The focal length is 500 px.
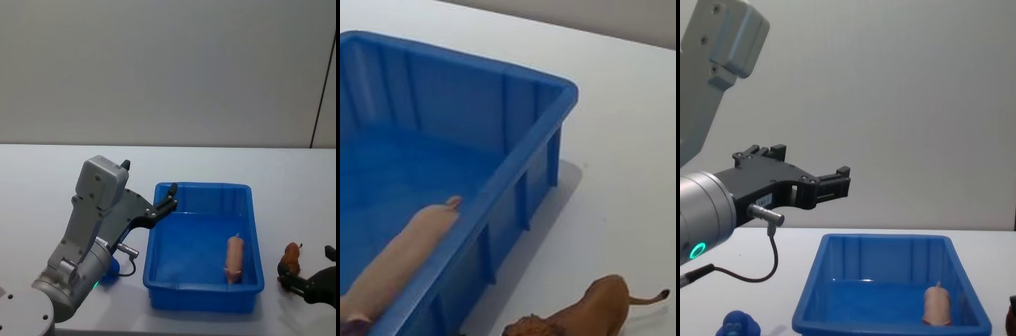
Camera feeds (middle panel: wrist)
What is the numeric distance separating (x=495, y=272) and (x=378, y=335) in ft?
0.374

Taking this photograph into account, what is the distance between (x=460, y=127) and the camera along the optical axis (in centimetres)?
37.7

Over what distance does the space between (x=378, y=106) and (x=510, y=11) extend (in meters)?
0.246

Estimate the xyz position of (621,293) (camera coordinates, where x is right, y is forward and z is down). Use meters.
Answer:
(0.053, 0.227, 0.058)

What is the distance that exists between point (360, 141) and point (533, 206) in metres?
0.148

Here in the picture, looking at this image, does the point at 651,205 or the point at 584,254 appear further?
the point at 651,205

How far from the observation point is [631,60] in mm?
495

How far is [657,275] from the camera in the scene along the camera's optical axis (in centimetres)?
29.1

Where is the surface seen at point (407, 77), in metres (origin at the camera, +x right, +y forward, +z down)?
(-0.070, 0.372, -0.063)

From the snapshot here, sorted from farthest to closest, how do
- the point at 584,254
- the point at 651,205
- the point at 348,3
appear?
the point at 348,3 → the point at 651,205 → the point at 584,254

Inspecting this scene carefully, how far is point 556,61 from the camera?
49.4 centimetres

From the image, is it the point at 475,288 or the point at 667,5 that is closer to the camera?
the point at 475,288

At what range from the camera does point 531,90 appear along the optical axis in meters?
0.332

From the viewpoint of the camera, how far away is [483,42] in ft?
1.722

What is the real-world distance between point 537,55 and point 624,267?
273mm

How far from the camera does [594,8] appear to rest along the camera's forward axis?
0.538 meters

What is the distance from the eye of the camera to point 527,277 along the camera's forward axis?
0.292 metres

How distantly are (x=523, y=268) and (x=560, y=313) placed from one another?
0.273 ft

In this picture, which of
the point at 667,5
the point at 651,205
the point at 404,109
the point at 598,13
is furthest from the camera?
the point at 598,13

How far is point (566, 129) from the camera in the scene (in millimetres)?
408

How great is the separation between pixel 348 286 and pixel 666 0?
400 mm

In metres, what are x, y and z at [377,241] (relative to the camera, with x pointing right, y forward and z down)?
(-0.079, 0.313, 0.046)

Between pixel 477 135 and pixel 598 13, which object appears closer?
pixel 477 135
